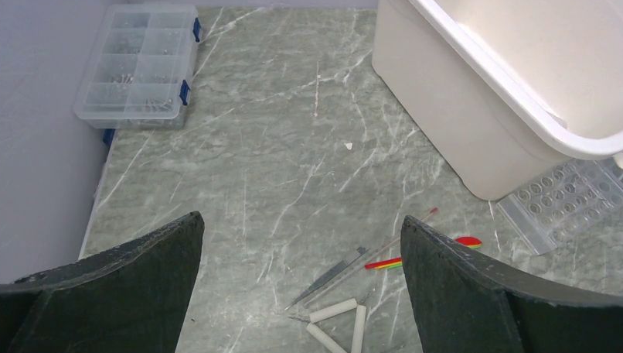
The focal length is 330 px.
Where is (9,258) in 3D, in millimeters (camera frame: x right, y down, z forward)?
(-308, 83, 340)

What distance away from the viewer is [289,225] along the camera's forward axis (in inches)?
16.30

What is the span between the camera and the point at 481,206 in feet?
1.387

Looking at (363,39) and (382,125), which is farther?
(363,39)

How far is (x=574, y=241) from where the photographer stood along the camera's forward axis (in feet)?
1.322

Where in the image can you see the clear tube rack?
(568, 202)

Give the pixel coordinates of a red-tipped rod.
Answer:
(395, 241)

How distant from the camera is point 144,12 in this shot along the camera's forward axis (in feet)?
1.669

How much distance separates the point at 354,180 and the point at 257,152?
0.447 feet

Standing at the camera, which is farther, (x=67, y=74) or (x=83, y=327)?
(x=67, y=74)

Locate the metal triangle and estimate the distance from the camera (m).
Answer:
(340, 330), 0.365 m

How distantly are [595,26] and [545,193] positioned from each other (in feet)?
0.677

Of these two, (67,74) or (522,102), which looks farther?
(67,74)

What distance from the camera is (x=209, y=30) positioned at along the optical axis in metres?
0.551

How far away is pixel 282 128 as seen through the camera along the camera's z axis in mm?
473

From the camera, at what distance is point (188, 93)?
0.469 metres

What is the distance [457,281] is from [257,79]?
0.471 metres

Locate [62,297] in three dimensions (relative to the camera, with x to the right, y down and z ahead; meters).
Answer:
(-0.050, 0.024, 0.066)

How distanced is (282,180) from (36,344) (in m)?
0.379

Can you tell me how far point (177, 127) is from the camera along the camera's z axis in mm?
468
